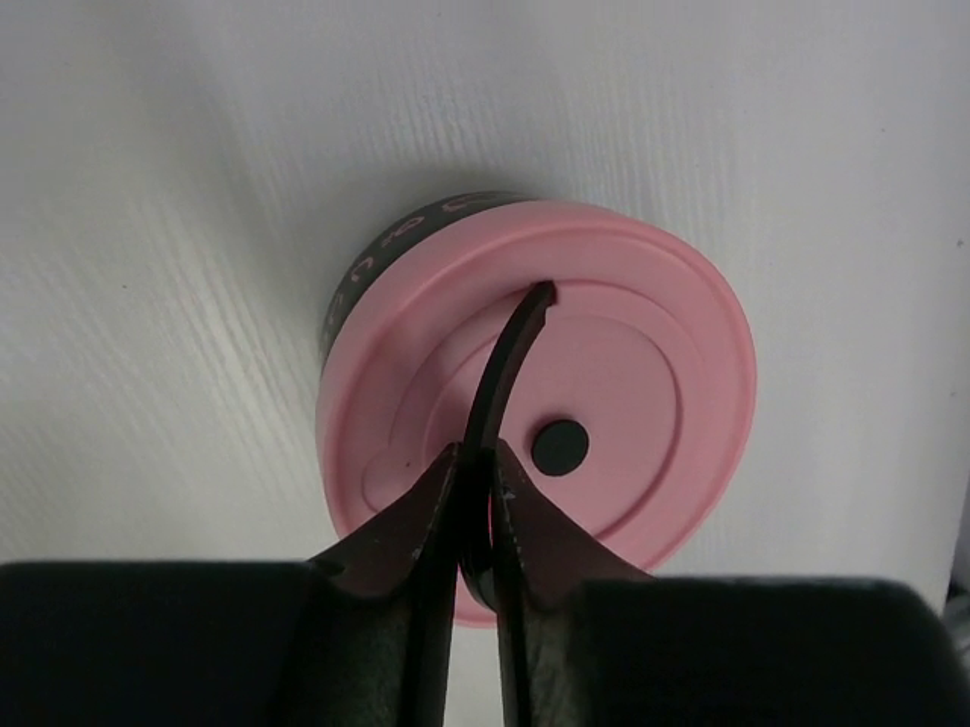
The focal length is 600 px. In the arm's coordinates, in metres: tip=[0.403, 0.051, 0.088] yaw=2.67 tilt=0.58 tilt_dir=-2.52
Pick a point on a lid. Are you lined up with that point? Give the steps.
Lid: pixel (637, 379)
Where the gripper would land: (459, 430)
Gap right in the picture ≈ 0.050 m
Gap up in the picture ≈ 0.011 m
Picture right, in the arm's axes = (cos(yaw), sin(yaw)) = (cos(2.67), sin(2.67)) = (-0.891, 0.454)
Picture up, in the arm's axes = (-sin(yaw), cos(yaw)) = (-0.454, -0.891)
Move = gap right · picture right + gap up · picture up = 0.050 · (-0.891, 0.454) + 0.011 · (-0.454, -0.891) = (-0.050, 0.013) m
Target = tip + move = (0.403, 0.051) + (-0.050, 0.013) = (0.353, 0.064) m
Distance to move = √((-0.050)² + 0.013²) = 0.052 m
Lined up (within 0.02 m)? 0.052 ≥ 0.02, so no
